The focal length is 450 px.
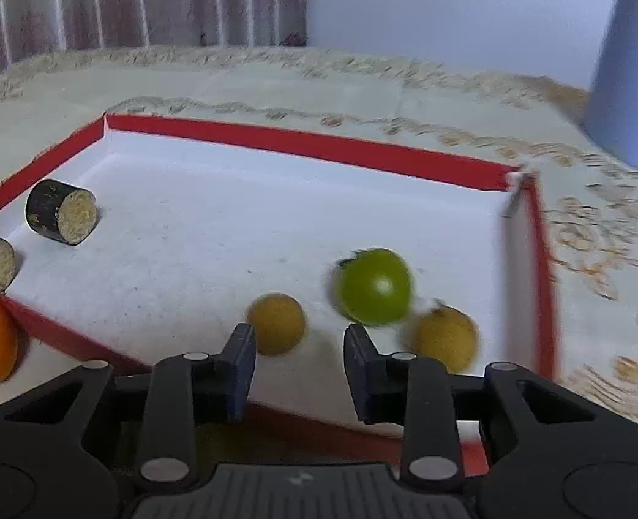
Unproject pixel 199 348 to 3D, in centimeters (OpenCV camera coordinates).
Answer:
(-5.3, 4.0, 19.6)

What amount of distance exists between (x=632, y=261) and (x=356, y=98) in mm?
303

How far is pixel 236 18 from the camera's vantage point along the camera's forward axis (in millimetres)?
1112

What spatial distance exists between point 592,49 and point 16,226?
108.4 cm

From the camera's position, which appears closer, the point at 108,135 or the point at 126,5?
the point at 108,135

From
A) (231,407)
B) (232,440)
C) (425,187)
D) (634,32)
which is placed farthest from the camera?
(634,32)

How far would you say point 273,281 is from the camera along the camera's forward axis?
0.759 feet

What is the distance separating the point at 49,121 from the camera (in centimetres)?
40.3

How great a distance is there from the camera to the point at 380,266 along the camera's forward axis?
0.195m

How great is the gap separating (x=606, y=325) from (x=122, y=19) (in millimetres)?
1061

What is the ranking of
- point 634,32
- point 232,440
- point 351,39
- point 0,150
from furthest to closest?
point 351,39 → point 0,150 → point 634,32 → point 232,440

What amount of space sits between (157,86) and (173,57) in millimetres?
128

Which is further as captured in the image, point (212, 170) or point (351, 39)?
point (351, 39)

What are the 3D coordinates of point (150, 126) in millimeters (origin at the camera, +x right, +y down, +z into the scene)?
(-125, -98, 314)

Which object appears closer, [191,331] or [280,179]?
[191,331]

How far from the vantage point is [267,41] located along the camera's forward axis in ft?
4.012

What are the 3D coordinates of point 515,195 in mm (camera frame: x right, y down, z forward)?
(122, -38, 265)

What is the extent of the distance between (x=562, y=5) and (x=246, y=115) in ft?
2.772

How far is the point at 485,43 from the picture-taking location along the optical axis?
95.9 centimetres

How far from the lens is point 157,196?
11.21 inches

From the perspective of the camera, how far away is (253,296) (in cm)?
22.2

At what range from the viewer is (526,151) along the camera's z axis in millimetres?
362

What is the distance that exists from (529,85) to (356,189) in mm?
374
